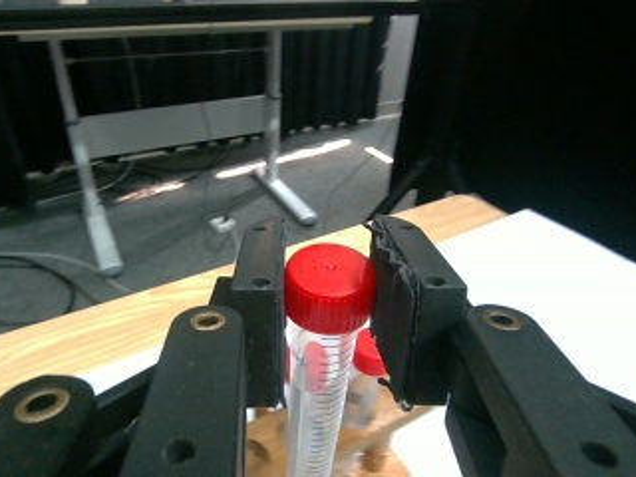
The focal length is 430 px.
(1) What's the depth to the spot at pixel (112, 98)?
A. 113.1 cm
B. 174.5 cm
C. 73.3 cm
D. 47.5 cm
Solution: B
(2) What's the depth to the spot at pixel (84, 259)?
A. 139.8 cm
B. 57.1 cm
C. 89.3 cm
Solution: A
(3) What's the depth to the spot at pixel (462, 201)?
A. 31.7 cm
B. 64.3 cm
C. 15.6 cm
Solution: B
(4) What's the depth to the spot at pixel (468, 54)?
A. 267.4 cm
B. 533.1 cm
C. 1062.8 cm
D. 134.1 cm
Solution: D
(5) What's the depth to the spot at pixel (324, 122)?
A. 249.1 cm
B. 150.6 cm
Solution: A
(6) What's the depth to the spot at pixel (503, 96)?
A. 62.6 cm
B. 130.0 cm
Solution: B
